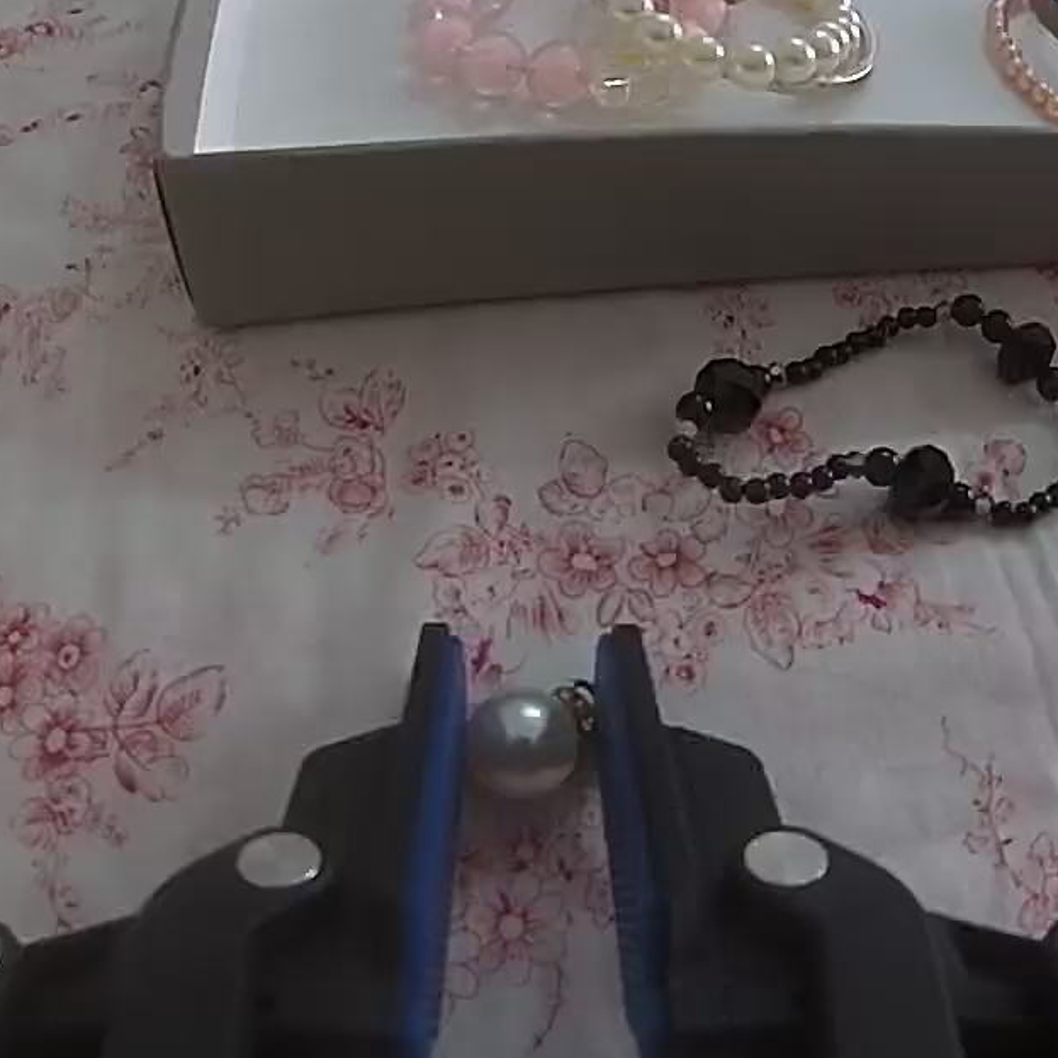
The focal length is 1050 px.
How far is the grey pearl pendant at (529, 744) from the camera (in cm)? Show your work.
Actual span ≈ 1.3 cm
Edges: (529, 686), (529, 797)
Span in the image = 797 − 686 = 111 px
Depth = focal length × actual span / span in the image = 1050 × 1.3 / 111 = 12.3 cm
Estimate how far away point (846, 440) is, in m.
0.154
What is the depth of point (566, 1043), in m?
0.100
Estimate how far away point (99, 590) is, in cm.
13.4
